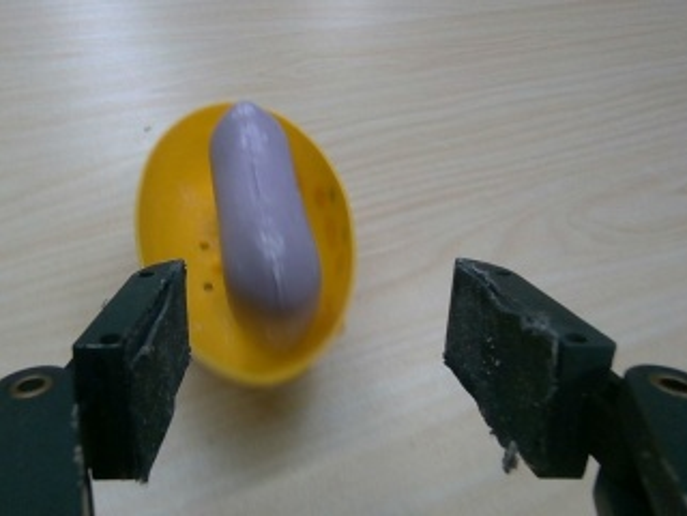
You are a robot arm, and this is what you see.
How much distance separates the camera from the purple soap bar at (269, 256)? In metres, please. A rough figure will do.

0.15 metres

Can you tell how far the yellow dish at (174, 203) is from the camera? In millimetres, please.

198 millimetres

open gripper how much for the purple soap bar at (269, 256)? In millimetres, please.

29 millimetres

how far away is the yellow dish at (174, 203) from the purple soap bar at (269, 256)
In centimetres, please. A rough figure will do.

7 centimetres

